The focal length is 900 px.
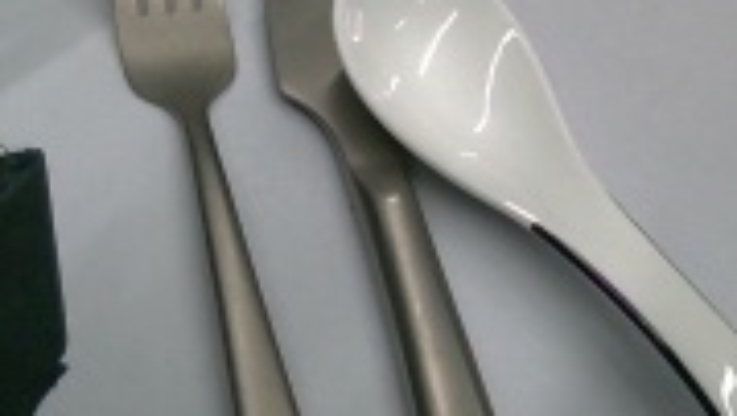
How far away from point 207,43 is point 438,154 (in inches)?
2.33

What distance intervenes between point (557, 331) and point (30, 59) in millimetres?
121

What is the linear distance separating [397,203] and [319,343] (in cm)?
3.0

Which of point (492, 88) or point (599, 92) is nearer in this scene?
point (492, 88)

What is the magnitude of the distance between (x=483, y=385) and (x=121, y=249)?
0.068m

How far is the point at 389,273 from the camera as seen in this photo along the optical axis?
159mm

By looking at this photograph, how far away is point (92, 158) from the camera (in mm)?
174

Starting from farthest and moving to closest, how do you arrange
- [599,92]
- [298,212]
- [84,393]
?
[599,92], [298,212], [84,393]

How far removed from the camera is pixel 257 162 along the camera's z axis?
177 millimetres

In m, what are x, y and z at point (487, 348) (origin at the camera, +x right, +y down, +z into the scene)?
(0.021, 0.024, 0.157)

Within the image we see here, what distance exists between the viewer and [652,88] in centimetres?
20.1

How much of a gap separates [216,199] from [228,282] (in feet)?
0.059

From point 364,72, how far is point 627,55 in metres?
0.072

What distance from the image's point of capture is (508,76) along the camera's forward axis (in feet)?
0.586

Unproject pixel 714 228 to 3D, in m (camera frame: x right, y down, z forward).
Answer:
(0.070, 0.004, 0.178)

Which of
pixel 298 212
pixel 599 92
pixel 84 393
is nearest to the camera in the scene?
pixel 84 393

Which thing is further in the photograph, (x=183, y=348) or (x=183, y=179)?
(x=183, y=179)

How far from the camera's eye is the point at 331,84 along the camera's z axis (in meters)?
0.185

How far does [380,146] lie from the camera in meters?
0.175

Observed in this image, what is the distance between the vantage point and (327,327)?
0.157 metres

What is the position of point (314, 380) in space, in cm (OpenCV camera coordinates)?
(-0.8, 2.8, 15.1)

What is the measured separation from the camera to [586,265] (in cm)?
15.4
